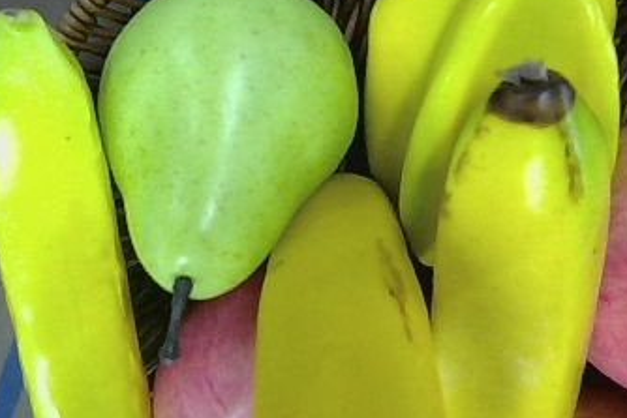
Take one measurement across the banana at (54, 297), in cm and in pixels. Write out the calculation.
Actual size ≈ 3.2 cm
Opposite edges: (9, 307), (127, 283)
Size in pixels = sqrt((127 - 9)^2 + (307 - 283)^2) = 120 px
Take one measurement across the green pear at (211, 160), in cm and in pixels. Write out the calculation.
Actual size ≈ 6.4 cm
Opposite edges: (101, 73), (287, 219)
Size in pixels = sqrt((287 - 101)^2 + (219 - 73)^2) = 236 px
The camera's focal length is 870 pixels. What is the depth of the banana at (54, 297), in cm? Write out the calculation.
Distance from the camera = focal length * actual size / size in pixels = 870 * 3.2 / 120 = 23.2 cm
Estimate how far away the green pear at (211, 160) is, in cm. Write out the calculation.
Distance from the camera = focal length * actual size / size in pixels = 870 * 6.4 / 236 = 23.6 cm
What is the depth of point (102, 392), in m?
0.242
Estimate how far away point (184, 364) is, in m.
0.245
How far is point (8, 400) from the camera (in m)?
0.340
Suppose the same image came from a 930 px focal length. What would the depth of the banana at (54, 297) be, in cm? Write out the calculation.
Distance from the camera = focal length * actual size / size in pixels = 930 * 3.2 / 120 = 24.8 cm
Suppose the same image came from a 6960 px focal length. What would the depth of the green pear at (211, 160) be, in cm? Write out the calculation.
Distance from the camera = focal length * actual size / size in pixels = 6960 * 6.4 / 236 = 188.7 cm
